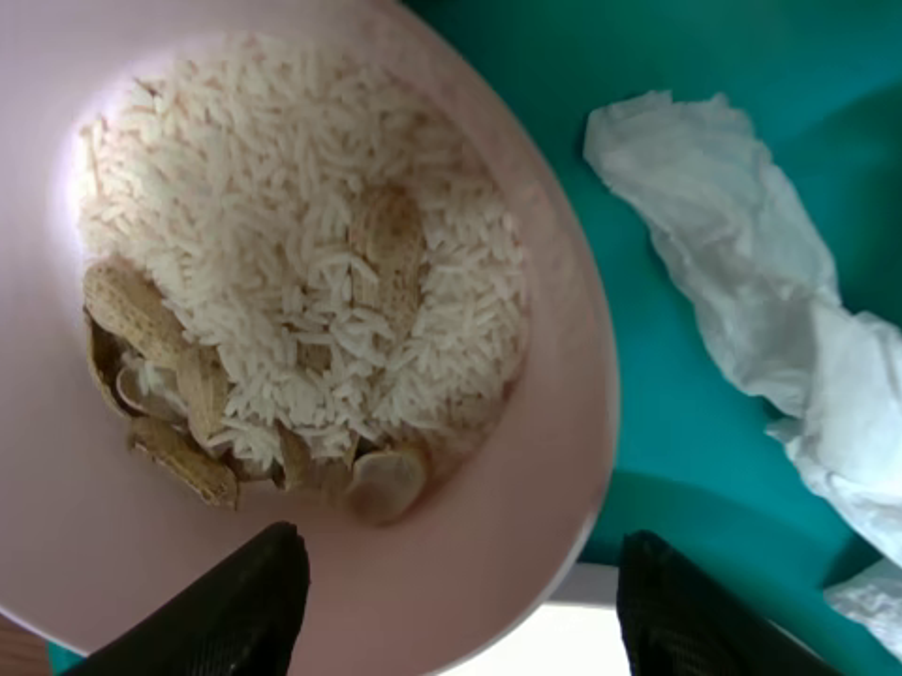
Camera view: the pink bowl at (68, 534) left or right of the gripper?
Left.
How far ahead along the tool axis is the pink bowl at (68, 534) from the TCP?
2.0cm.
